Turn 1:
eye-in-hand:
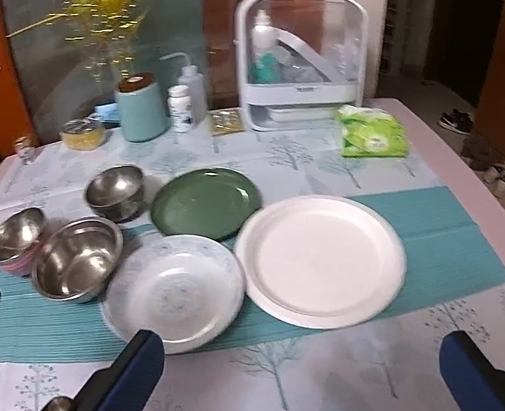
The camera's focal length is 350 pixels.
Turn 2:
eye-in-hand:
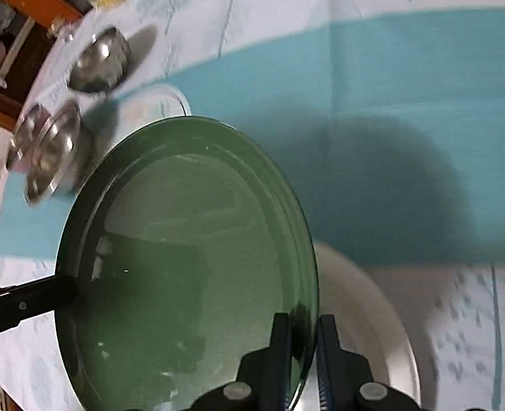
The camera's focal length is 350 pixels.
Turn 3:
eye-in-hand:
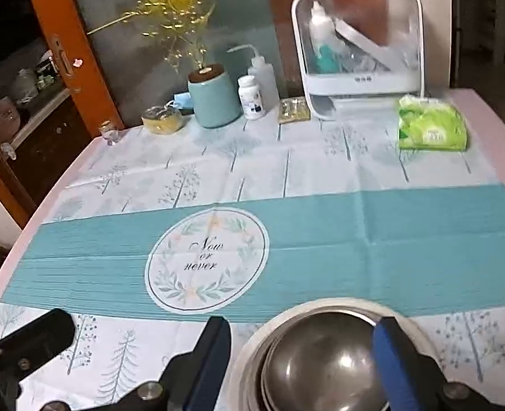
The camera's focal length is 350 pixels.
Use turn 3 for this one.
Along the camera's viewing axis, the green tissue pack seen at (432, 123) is 544 millimeters out.
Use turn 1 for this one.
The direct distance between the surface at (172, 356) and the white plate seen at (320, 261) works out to 230 millimeters.
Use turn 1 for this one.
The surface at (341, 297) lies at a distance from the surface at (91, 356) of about 329 millimeters.
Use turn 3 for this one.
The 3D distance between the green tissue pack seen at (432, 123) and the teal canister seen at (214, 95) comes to 480 millimeters.
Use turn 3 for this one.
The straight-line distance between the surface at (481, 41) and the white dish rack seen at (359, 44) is 2876 millimeters.
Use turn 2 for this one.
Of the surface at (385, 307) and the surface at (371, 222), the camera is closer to the surface at (385, 307).
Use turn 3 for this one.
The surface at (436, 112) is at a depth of 539 millimeters.
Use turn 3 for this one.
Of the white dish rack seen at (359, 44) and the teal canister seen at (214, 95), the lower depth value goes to the white dish rack.
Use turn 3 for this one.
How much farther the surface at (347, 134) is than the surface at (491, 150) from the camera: 137 millimeters.
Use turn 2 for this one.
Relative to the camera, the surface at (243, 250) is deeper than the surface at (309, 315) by 31 millimeters.
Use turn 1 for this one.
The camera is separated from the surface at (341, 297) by 407 millimeters.
